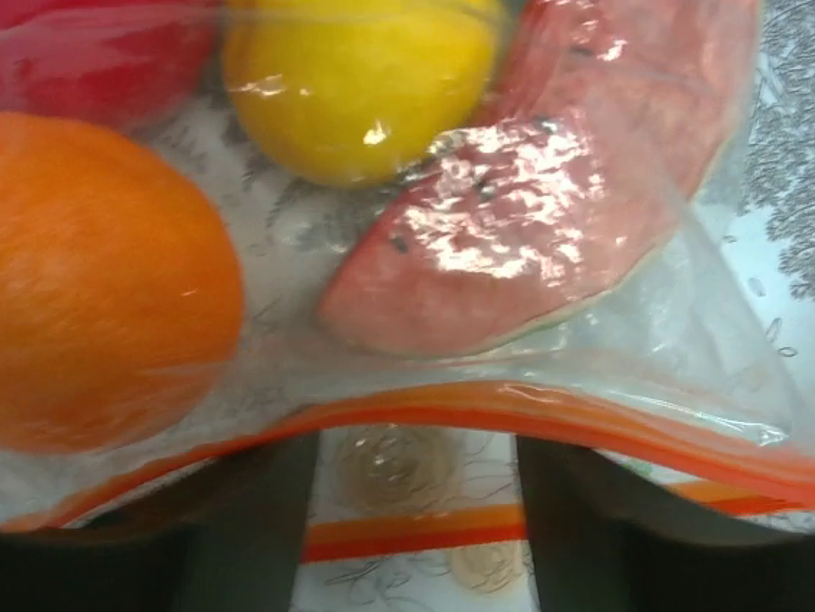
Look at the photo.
Rotating the picture 90 degrees counterclockwise, which would sit farther left, the red fruit near (53, 55) or the food near (101, 301)? the red fruit
Would telling the robot to swing its gripper leftward in the camera frame send it toward it or away from it, with respect to the food near (101, 301)? toward it
